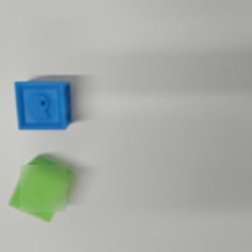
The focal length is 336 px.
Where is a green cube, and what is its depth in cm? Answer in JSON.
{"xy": [42, 188], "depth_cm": 40.2}
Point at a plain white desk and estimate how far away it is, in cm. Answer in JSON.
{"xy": [211, 164], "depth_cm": 45.3}
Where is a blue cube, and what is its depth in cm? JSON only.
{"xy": [43, 105], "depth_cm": 38.2}
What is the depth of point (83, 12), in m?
0.409
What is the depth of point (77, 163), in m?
0.449
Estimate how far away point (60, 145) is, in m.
0.444
